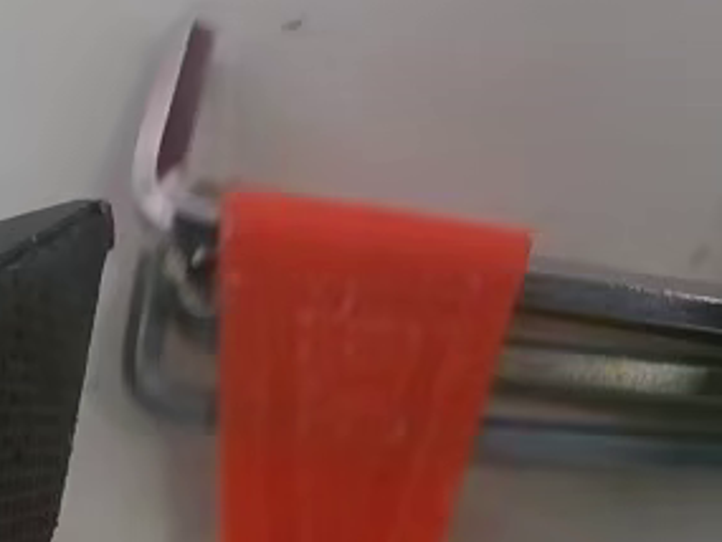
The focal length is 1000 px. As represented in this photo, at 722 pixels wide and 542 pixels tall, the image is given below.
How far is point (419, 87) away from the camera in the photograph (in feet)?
0.34

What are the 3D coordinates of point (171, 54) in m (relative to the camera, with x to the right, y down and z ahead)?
(-0.020, -0.023, 0.105)

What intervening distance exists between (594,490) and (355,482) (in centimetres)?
3.1

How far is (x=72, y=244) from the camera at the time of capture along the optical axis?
8.8cm

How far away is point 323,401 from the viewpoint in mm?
84

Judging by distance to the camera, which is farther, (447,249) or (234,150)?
(234,150)

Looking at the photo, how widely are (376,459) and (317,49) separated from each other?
44mm

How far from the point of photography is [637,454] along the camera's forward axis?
101 millimetres

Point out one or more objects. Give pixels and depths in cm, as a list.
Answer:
- holder (350, 444): 8.6 cm

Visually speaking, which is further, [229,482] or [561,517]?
[561,517]

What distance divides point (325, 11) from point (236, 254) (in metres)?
0.04

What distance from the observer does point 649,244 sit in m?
0.10

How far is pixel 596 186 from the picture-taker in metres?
0.10

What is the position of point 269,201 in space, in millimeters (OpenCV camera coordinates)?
(-7, -6, 81)

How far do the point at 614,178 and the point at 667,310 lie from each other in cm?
1.5

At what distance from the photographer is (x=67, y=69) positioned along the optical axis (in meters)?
0.11

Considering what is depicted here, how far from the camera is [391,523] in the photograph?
0.09 metres

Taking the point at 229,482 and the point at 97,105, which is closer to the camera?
the point at 229,482
